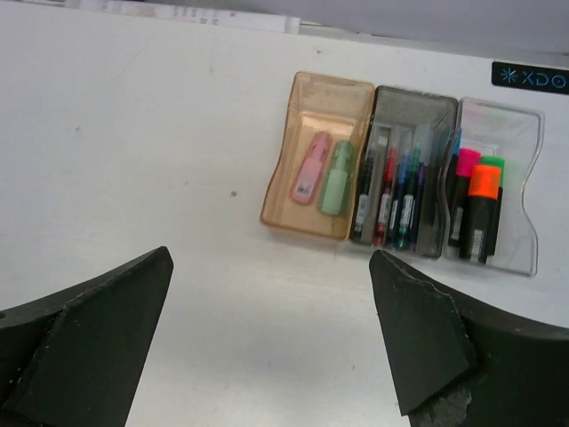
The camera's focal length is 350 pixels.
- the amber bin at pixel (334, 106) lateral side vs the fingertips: right
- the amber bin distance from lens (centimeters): 38.4
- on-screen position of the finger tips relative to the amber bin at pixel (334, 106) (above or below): below
